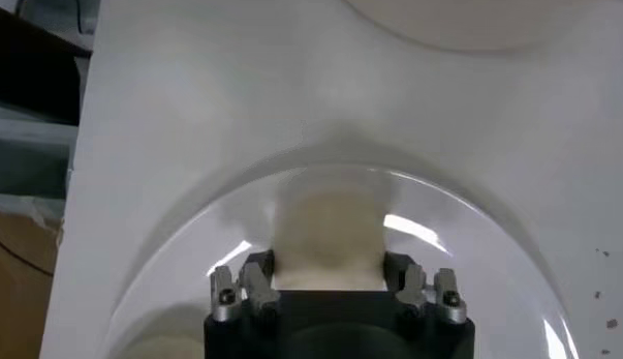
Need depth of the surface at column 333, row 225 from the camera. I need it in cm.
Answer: 21.6
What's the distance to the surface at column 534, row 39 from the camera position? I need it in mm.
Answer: 270
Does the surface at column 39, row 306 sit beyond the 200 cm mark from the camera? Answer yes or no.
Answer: No.
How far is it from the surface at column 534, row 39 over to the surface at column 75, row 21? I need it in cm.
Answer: 99.4
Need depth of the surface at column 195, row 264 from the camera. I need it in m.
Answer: 0.226
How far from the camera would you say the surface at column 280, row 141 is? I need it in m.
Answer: 0.256
